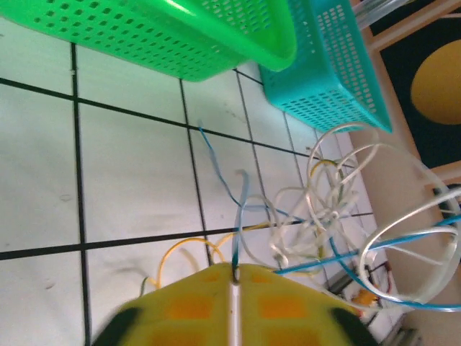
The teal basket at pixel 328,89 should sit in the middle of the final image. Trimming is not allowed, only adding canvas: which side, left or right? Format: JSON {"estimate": "right"}
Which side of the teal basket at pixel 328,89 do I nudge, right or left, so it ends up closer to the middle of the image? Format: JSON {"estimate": "right"}
